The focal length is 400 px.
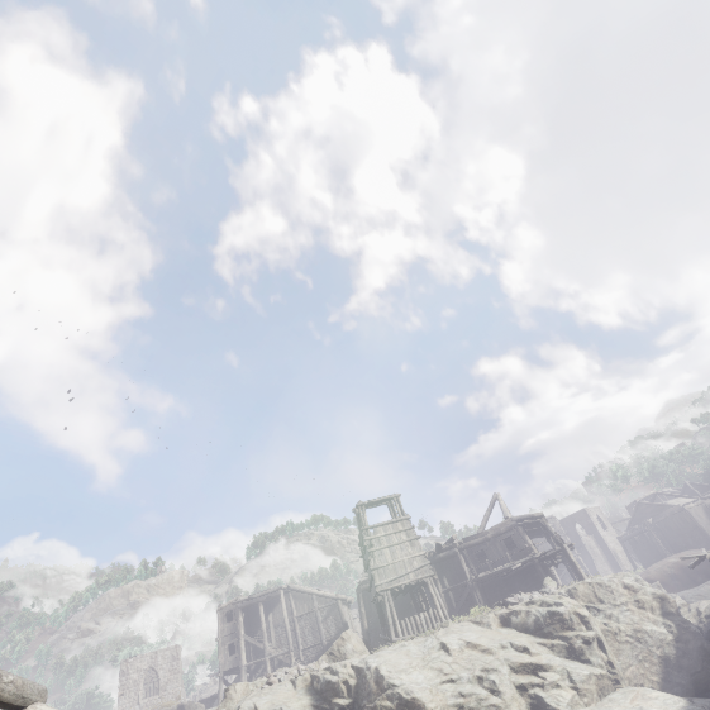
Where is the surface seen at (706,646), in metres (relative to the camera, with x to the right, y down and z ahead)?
(16.27, 13.60, 17.45)

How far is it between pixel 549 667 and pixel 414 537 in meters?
11.3

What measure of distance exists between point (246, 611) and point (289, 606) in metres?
4.47

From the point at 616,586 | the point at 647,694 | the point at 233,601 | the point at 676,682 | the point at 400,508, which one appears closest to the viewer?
the point at 647,694

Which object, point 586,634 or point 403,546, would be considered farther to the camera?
point 403,546

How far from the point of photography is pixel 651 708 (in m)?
13.5

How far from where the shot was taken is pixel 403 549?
25.0m

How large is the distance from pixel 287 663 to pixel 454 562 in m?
20.5

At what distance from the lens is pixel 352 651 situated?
20.2 meters

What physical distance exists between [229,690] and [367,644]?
915 centimetres

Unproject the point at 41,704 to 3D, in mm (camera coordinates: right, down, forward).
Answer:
(-5531, 6232, 6973)

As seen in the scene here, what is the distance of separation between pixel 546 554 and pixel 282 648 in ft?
90.2

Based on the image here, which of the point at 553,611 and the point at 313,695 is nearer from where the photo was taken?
the point at 313,695

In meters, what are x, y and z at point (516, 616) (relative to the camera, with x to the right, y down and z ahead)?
(7.59, 12.40, 18.00)

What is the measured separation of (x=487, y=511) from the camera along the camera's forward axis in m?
35.0

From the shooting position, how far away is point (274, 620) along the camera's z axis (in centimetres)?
3990

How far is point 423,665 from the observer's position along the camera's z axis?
14958 mm

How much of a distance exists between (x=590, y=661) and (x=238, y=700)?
14.8 metres

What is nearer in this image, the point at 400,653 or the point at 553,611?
the point at 400,653

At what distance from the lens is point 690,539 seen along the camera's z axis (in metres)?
48.9

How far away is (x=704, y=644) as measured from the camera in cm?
1740

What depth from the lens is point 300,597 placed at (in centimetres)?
4074

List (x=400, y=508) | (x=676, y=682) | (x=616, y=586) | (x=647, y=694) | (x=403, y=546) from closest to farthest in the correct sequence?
(x=647, y=694) < (x=676, y=682) < (x=616, y=586) < (x=403, y=546) < (x=400, y=508)
